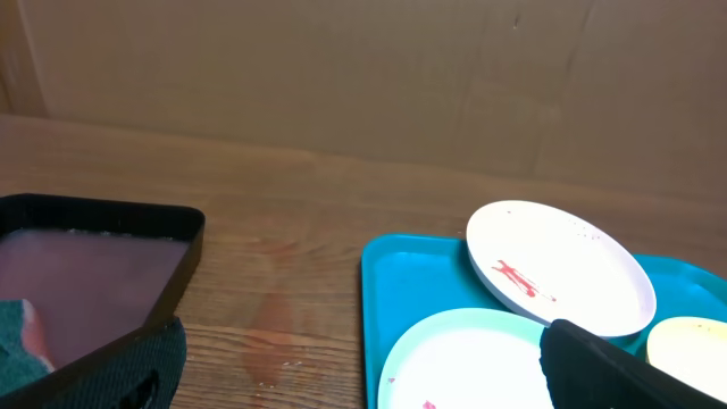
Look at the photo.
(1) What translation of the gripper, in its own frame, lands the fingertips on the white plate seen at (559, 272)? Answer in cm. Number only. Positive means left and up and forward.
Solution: (-21.1, -16.8, 25.6)
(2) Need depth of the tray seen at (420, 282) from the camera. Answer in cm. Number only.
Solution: 36.1
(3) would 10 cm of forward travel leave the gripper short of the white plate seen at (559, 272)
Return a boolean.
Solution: true
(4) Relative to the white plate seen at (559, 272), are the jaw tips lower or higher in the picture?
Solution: lower
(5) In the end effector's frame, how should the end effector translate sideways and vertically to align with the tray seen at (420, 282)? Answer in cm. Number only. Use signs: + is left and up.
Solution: (-5.5, -15.4)
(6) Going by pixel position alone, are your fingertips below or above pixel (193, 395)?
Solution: above
